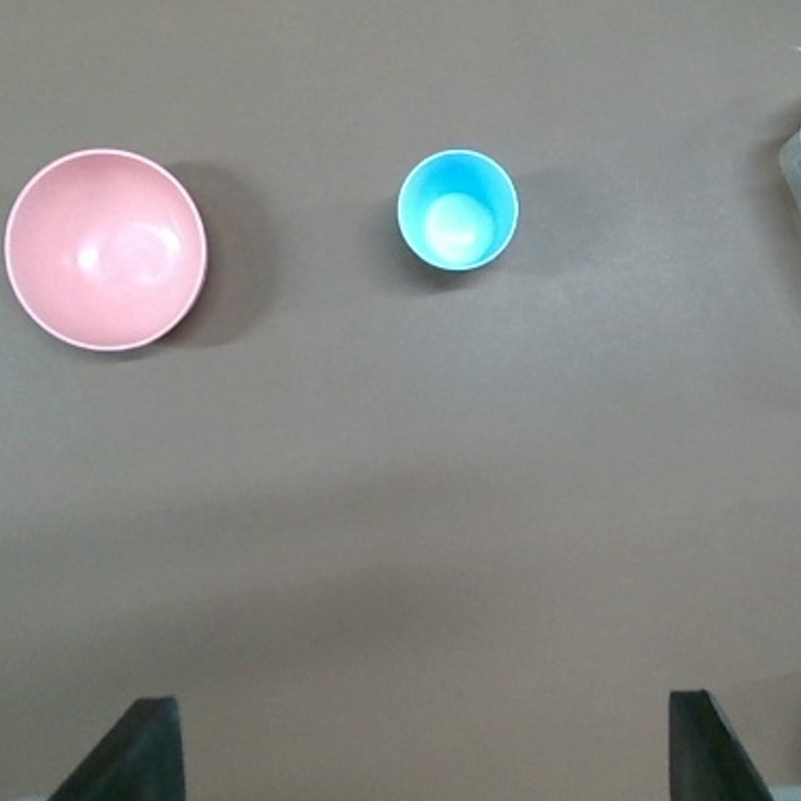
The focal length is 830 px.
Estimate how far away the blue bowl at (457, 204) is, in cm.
59.5
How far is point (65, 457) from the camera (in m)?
0.61
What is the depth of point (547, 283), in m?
0.61
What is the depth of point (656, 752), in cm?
62.6
